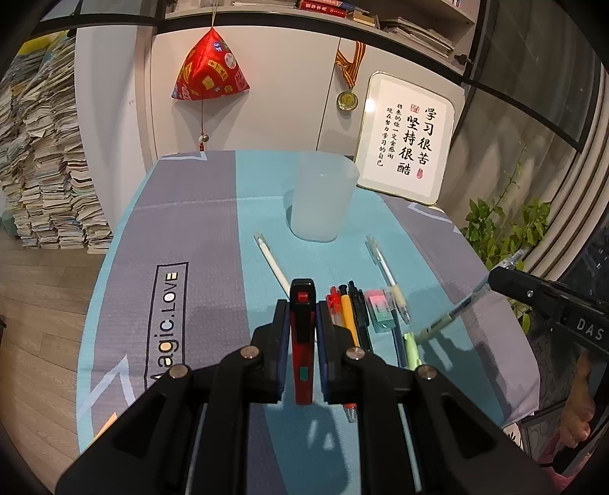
How far back from the lens is the white pen? A rough figure will do. Spell it out.
=> Twenty-five centimetres.
What's the camera depth reading for the red utility knife? A rough figure will do. Spell it out.
=> Twelve centimetres.
The red pyramid ornament or the medal, which one's closer?
=> The red pyramid ornament.
10 centimetres wide hole, the frosted plastic cup pass or not
=> Yep.
Please estimate the real-world length of the frosted plastic cup, taking its longest visible dimension. A rough figure will do. Spell it out.
=> Eleven centimetres.
I need to know which is nearer the camera, the framed calligraphy board or the pink-green eraser.
=> The pink-green eraser.
